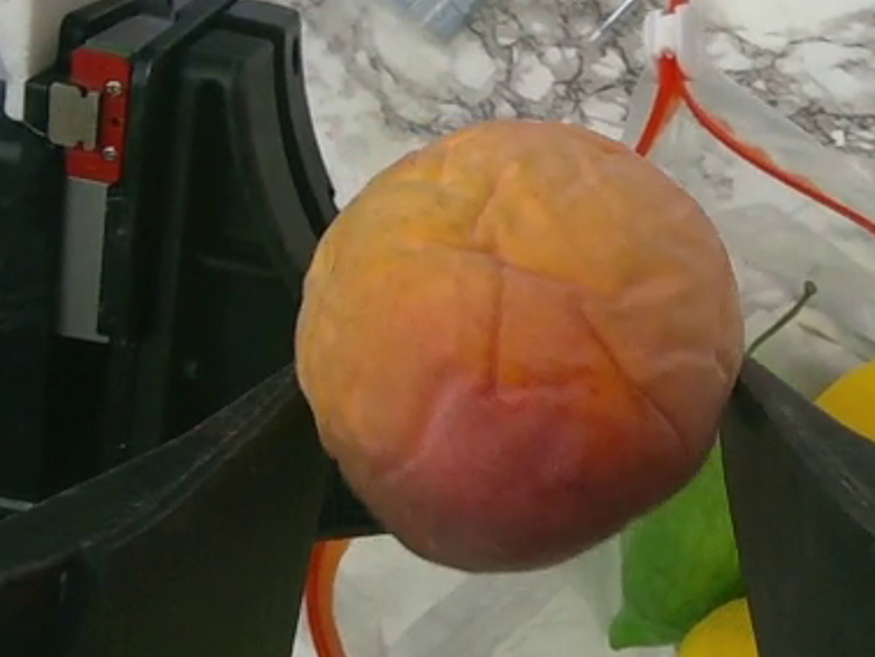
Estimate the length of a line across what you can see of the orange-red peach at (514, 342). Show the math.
Actual size ≈ 5.8 cm
Edge pixels: (332, 456), (708, 221)
Size in pixels = √((708 − 332)² + (456 − 221)²) = 443 px
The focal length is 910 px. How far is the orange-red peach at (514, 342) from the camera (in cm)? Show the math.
Distance from the camera = focal length × actual size / size in pixels = 910 × 5.8 / 443 = 11.9 cm
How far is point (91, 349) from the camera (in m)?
0.159
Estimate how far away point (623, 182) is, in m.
0.119
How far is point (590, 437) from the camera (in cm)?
10.7
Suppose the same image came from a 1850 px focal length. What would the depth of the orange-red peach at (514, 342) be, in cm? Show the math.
Distance from the camera = focal length × actual size / size in pixels = 1850 × 5.8 / 443 = 24.2 cm
